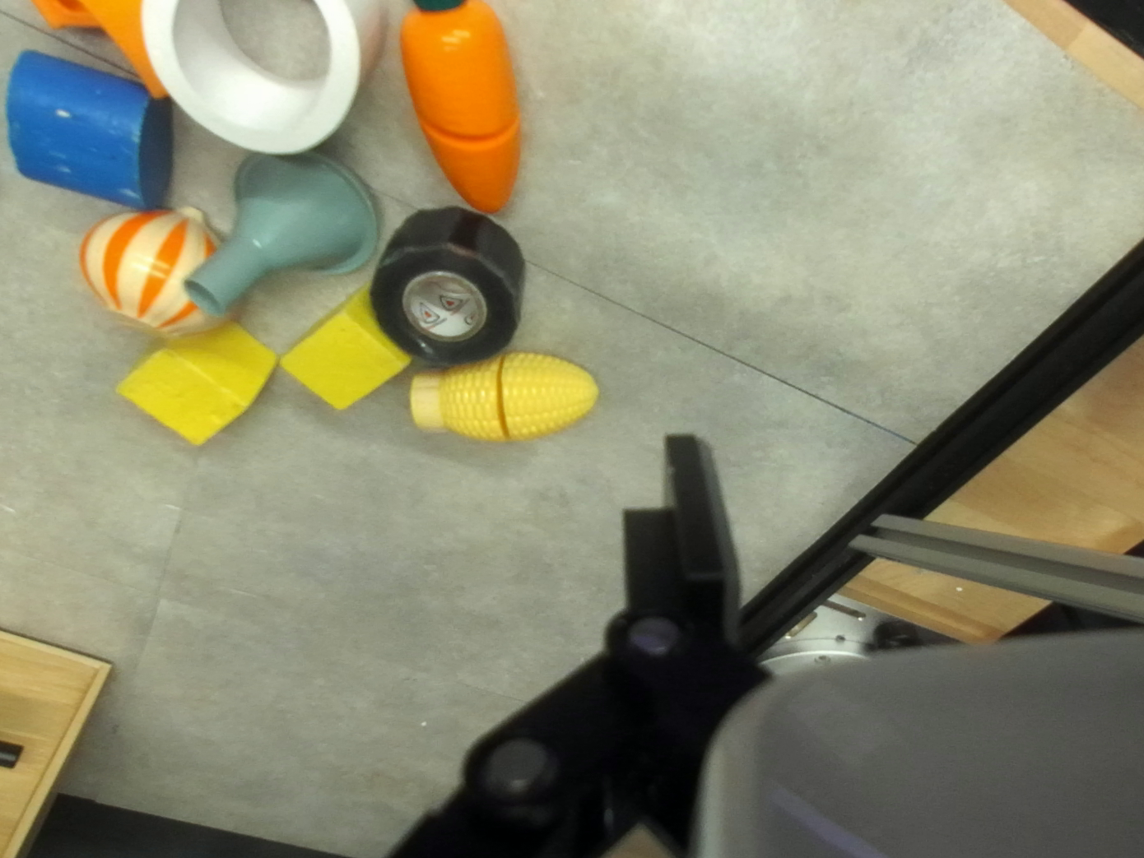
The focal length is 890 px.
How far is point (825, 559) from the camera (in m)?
0.466
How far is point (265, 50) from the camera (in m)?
0.304
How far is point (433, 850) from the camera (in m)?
0.090
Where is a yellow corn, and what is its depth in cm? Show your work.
Location: (505, 398)
Edges: (410, 396), (598, 396)
Size in pixels = 598 - 410 = 188 px
Real size: about 8.0 cm
Distance from the camera = focal length * real size / size in pixels = 890 * 8.0 / 188 = 37.9 cm
